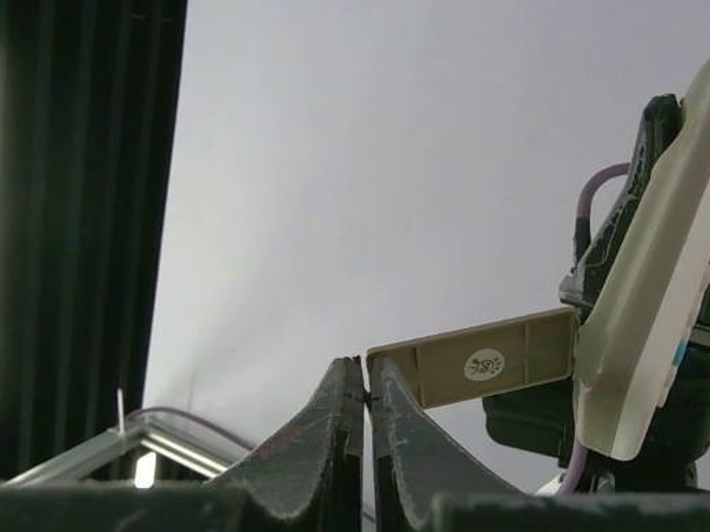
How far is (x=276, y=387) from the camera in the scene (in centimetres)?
84.4

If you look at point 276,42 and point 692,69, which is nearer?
point 692,69

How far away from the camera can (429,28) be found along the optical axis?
670 millimetres

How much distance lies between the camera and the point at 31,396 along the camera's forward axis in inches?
87.18

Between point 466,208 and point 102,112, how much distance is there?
1869mm

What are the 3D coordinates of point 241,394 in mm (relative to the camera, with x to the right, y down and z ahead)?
(-164, 189, 873)

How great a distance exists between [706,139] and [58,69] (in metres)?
2.182

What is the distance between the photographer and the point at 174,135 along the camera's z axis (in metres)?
0.843

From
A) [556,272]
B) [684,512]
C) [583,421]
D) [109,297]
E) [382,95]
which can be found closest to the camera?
[684,512]

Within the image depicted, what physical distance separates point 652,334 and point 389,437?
0.237 ft

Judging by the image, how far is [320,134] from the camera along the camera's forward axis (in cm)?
74.8

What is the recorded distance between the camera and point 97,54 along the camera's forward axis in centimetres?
209.2

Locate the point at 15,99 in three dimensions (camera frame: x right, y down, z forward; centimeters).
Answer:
(-102.3, -50.1, 185.6)

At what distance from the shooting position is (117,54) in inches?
83.69

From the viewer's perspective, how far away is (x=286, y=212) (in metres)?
0.789

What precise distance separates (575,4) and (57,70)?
1845mm

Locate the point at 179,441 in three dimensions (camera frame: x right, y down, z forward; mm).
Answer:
(-266, 268, 913)

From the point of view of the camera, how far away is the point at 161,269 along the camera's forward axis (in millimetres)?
897

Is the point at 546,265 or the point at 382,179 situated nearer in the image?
the point at 546,265

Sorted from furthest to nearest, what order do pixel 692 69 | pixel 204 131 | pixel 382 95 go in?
pixel 204 131
pixel 382 95
pixel 692 69

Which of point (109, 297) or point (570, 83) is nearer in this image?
point (570, 83)

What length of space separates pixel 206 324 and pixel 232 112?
0.997 ft

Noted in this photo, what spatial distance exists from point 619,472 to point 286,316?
562mm
